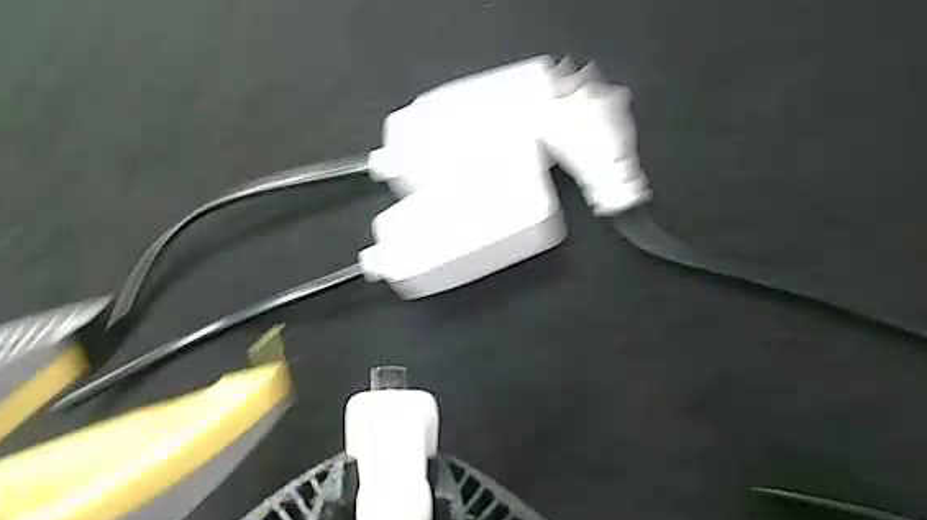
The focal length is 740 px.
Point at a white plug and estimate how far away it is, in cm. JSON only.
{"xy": [392, 432], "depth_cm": 13.1}
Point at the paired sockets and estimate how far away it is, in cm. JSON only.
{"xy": [479, 174], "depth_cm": 22.9}
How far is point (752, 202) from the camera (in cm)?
22.0
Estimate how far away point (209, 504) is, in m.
0.250
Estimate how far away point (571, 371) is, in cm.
22.2
